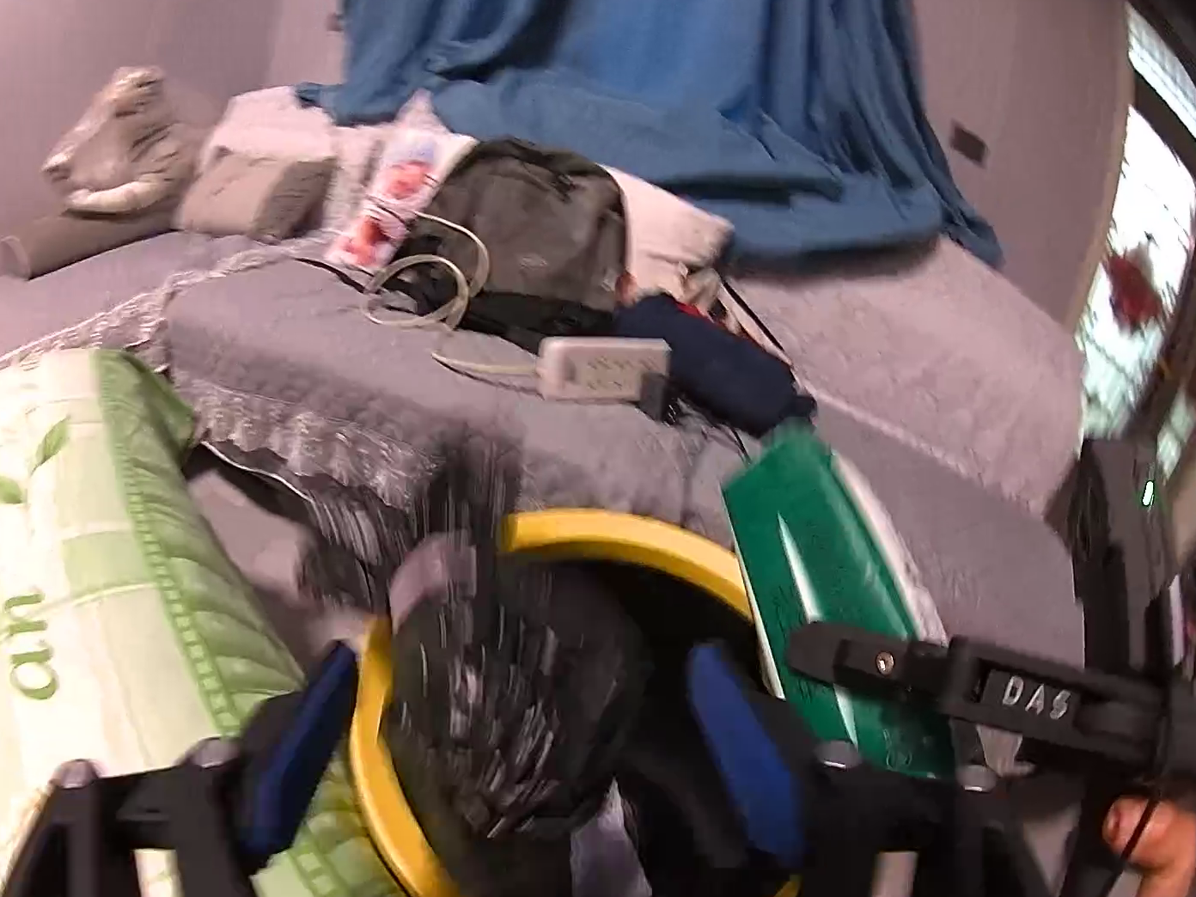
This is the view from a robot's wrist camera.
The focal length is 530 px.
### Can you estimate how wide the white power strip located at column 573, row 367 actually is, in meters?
about 0.083 m

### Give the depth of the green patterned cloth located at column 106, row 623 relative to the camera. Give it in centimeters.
about 16.6 cm

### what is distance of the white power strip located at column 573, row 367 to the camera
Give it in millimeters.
about 647 mm

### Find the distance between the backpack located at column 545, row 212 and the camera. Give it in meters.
about 0.836 m

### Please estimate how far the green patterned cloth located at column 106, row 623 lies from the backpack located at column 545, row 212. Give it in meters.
about 0.903 m

